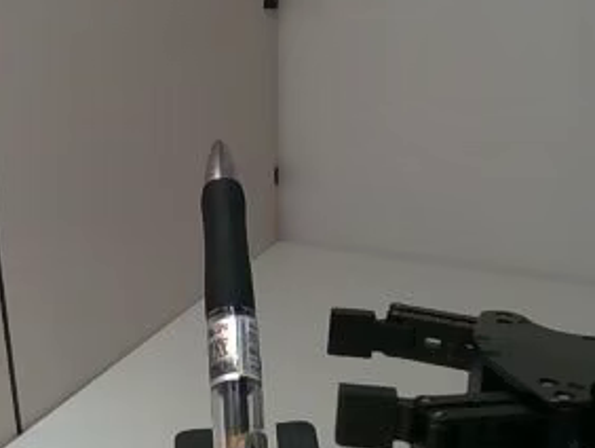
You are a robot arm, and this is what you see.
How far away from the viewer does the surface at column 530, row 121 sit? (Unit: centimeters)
The z-distance from the camera to the surface at column 530, row 121 is 76.2 cm.
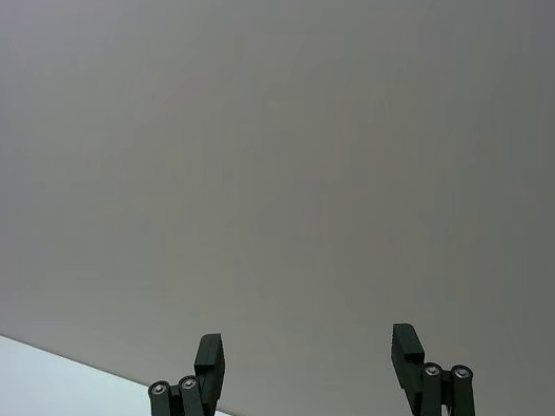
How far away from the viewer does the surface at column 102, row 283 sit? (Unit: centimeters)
The z-distance from the camera to the surface at column 102, row 283 is 50.1 cm.
